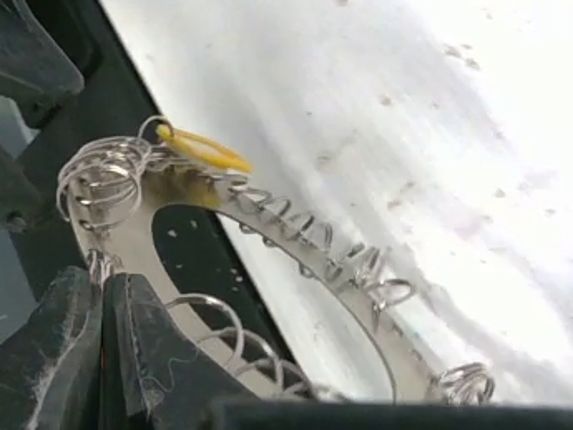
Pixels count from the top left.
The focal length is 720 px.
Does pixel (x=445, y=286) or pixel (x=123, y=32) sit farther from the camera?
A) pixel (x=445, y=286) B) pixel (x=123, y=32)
B) pixel (x=123, y=32)
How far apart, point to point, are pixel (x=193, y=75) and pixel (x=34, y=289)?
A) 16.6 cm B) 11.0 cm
A) 16.6 cm
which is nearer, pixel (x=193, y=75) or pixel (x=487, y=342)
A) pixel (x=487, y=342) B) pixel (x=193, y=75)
A) pixel (x=487, y=342)
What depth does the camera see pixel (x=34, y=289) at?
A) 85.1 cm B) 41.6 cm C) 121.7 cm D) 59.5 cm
B) 41.6 cm
